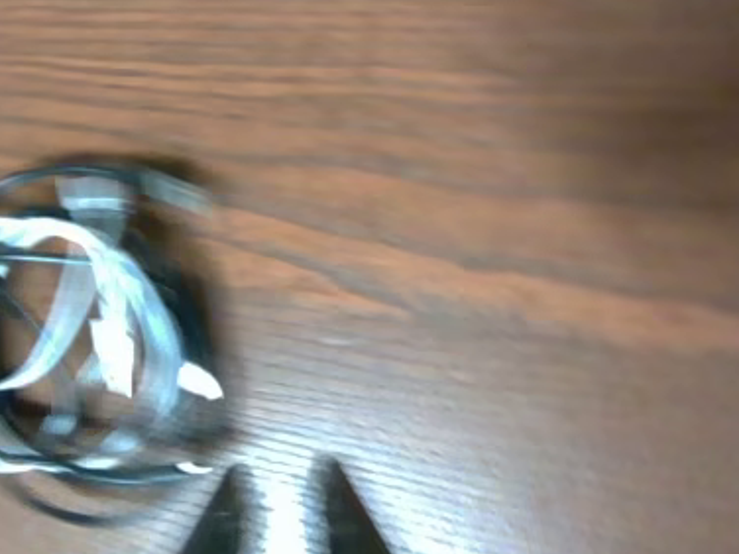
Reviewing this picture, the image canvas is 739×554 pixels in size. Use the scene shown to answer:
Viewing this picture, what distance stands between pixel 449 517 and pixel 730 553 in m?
0.083

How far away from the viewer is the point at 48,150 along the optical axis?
0.268m

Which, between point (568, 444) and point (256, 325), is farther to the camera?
point (256, 325)

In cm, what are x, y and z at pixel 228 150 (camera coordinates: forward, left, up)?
(25.0, 5.6, 5.0)

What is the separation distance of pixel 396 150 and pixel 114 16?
0.453 ft

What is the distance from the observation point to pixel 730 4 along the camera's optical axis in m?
0.217

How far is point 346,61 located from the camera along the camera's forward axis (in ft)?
0.791

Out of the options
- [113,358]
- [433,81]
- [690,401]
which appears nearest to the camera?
[690,401]

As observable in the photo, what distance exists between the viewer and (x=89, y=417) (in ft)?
0.848

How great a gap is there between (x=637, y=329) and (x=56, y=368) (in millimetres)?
228

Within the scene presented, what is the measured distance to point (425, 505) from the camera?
229 mm

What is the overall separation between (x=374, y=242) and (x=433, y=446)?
76 mm

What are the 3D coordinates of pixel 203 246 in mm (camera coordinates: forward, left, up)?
(250, 67, 12)

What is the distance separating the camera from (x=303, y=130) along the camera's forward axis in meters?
0.243

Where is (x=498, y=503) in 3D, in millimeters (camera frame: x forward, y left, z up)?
(224, -43, -78)

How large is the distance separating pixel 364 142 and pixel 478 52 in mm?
49

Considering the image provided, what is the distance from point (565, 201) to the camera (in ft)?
0.735

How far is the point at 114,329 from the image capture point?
0.843 ft

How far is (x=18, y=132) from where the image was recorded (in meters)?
0.271

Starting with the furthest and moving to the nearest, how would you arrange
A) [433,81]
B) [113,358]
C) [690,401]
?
1. [113,358]
2. [433,81]
3. [690,401]

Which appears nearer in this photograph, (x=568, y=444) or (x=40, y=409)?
(x=568, y=444)

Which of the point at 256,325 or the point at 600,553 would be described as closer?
the point at 600,553

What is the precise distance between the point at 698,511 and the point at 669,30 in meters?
0.151
